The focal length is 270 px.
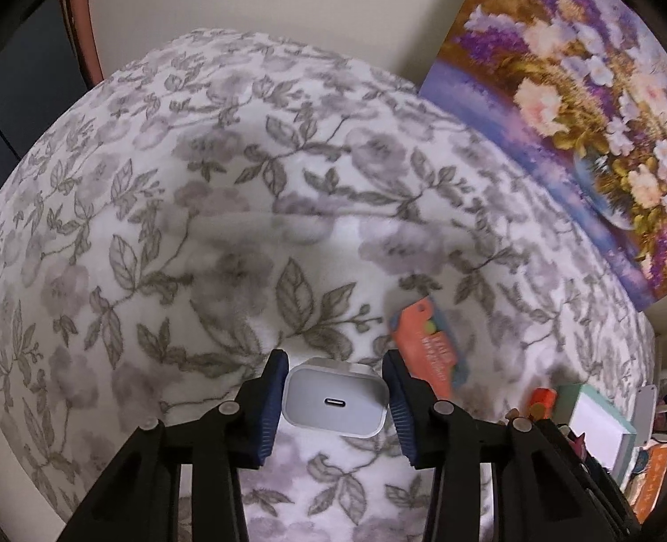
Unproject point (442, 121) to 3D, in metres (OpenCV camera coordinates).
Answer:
(0.142, -0.198, 0.299)

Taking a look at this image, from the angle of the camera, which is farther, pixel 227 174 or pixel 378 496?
pixel 227 174

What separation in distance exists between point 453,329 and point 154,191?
280 mm

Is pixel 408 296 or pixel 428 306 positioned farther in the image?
pixel 408 296

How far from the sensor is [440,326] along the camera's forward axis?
17.8cm

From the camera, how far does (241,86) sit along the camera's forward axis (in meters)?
0.268

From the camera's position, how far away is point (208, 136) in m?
0.230

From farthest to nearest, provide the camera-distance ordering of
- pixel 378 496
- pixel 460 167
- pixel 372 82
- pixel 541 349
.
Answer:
pixel 372 82 > pixel 460 167 > pixel 541 349 > pixel 378 496

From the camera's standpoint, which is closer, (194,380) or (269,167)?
(194,380)

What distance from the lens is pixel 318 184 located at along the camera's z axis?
8.88 inches

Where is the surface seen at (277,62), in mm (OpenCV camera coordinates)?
(-80, -302, 302)

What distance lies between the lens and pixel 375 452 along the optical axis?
15.5 cm

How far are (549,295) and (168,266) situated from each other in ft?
1.191

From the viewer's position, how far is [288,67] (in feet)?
0.979

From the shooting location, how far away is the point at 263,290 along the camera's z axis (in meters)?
0.184

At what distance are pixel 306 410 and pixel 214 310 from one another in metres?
0.108

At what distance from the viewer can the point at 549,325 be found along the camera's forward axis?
0.710 ft

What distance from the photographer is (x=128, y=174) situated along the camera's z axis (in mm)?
200

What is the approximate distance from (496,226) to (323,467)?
10.59 inches

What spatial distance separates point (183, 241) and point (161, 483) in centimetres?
17.7

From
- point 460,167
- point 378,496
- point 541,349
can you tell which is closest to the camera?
point 378,496

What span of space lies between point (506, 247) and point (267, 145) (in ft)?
0.808

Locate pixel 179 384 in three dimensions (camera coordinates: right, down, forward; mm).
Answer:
(-104, 74, 150)
